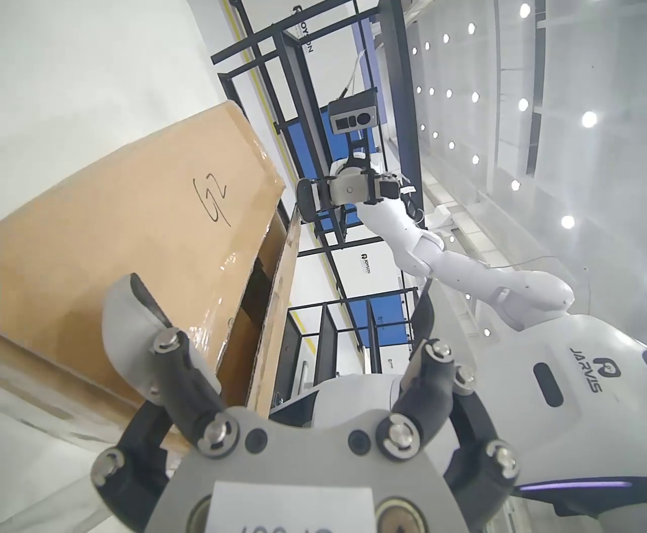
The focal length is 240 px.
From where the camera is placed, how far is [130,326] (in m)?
0.082

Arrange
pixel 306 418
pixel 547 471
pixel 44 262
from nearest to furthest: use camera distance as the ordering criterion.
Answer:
pixel 44 262 < pixel 547 471 < pixel 306 418

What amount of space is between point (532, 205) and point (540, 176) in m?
0.531

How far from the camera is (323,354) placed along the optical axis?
1573 millimetres

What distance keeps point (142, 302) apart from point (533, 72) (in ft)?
19.018

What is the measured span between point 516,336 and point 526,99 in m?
5.452

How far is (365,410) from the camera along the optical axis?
500 mm

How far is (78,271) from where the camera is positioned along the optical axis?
0.322ft

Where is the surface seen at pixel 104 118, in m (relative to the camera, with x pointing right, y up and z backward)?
(-0.258, 0.193, -0.285)

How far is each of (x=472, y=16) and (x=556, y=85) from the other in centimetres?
202.2

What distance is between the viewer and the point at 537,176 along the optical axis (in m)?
4.059

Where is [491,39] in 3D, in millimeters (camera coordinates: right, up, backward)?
(3111, 3962, -3710)

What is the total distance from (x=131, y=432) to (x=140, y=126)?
422 mm

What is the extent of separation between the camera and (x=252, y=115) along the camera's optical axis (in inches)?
94.53

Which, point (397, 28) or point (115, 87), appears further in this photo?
point (397, 28)

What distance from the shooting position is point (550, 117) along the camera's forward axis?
3.443m

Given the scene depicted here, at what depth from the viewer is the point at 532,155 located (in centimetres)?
399.5

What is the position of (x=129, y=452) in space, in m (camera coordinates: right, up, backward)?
(-0.052, -0.052, -0.065)

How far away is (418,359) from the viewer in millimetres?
81

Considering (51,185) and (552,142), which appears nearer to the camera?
(51,185)

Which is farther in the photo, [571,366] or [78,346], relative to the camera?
[571,366]

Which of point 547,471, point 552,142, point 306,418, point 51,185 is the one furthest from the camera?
point 552,142

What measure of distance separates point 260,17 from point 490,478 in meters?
3.302
